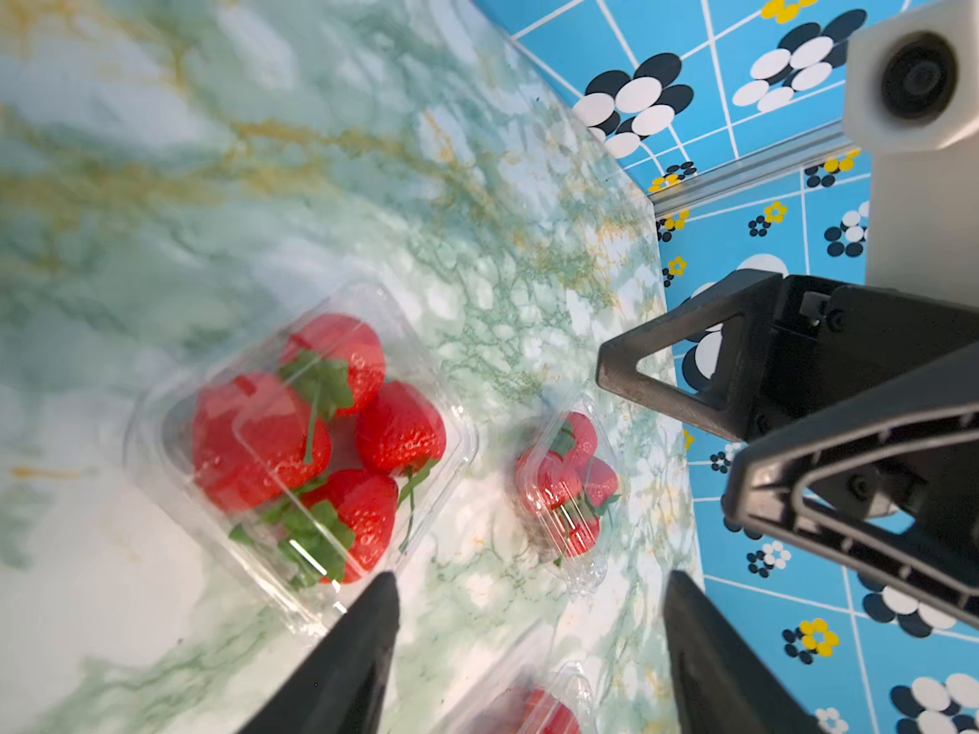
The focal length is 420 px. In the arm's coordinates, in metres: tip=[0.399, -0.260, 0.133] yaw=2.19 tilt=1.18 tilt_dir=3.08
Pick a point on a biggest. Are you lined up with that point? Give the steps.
Biggest: pixel (303, 445)
Where the gripper would land, going straight down: (277, 565)
Error right in the image ≈ -0.004 m
Error up in the image ≈ 0.037 m
Image right, in the arm's axes = (cos(yaw), sin(yaw)) = (cos(2.19), sin(2.19)) = (-0.580, 0.814)
Image up, in the arm's axes = (-sin(yaw), cos(yaw)) = (-0.814, -0.580)
Move = error right * image right + error up * image up = -0.004 * (-0.580, 0.814) + 0.037 * (-0.814, -0.580) = (-0.028, -0.025) m
New position = tip + move = (0.399, -0.260) + (-0.028, -0.025) = (0.371, -0.285) m
Length of the move = sqrt((-0.028)^2 + (-0.025)^2) = 0.038 m
Lined up (within 0.02 m)? 0.038 >= 0.02, so no
